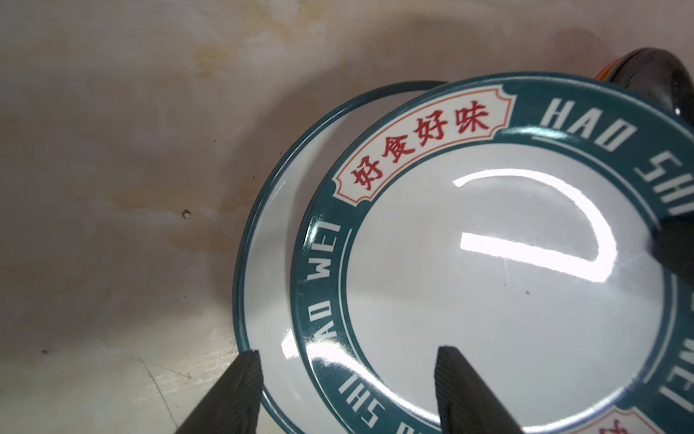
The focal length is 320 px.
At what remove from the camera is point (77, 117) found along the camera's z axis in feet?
0.392

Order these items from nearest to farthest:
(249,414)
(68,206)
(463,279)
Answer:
(249,414) → (68,206) → (463,279)

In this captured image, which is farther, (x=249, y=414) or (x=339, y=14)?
(x=339, y=14)

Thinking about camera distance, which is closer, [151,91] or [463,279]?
[151,91]

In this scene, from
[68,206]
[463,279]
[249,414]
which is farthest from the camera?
[463,279]

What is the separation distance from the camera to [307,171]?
0.144 metres

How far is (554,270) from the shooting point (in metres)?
0.148

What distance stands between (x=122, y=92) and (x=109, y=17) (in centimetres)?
2.8

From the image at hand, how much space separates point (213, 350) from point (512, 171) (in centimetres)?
15.0

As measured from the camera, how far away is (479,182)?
13.6 cm

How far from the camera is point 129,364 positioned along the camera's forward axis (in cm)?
13.6

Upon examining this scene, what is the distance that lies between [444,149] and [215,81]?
0.103 meters

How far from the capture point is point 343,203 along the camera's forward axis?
13.7 centimetres

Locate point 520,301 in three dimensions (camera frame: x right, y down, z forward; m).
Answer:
(0.080, 0.036, 0.153)

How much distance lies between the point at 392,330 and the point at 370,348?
0.50 inches

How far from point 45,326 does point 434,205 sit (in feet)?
0.523

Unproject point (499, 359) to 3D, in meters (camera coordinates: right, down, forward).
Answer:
(0.072, 0.062, 0.157)

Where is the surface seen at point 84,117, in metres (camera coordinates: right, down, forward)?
(-0.102, -0.036, 0.120)

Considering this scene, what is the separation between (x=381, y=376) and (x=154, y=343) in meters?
0.101

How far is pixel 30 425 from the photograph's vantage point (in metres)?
0.125

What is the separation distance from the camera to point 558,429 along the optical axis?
0.155 m

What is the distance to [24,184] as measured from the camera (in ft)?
0.379

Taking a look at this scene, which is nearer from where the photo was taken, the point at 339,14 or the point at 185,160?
the point at 185,160
